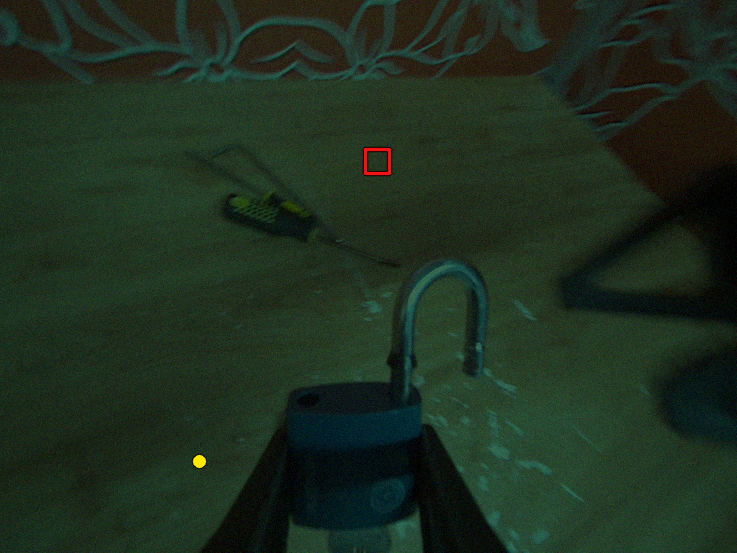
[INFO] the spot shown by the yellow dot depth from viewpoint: 8.7 inches.
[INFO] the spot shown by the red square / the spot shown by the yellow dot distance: 14.2 inches.
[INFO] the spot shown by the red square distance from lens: 16.5 inches.
